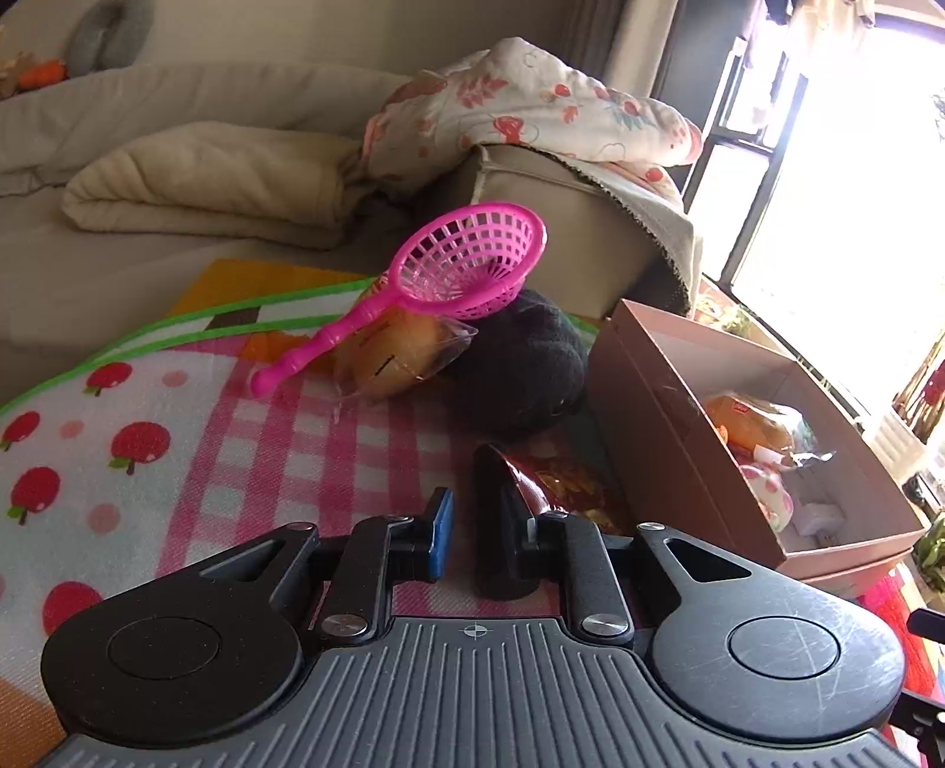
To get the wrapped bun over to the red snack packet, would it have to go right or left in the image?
right
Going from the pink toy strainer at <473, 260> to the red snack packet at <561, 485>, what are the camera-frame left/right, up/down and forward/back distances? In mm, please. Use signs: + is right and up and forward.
(+40, -112, -40)
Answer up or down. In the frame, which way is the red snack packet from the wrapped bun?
down
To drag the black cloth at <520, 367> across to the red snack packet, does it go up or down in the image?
down
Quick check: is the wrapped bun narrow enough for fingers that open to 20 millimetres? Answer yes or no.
no
